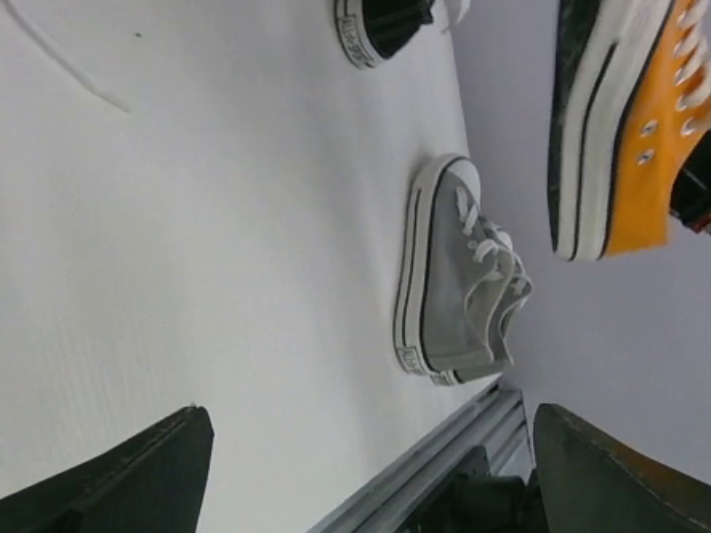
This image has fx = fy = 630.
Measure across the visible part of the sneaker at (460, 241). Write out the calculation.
Actual size ≈ 23.2 cm
Opposite edges: (443, 383), (470, 161)
Size in pixels = √((470 − 443)² + (383 − 161)²) = 224 px
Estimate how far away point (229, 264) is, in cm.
35.6
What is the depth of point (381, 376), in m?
0.511
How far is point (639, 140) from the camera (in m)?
0.293
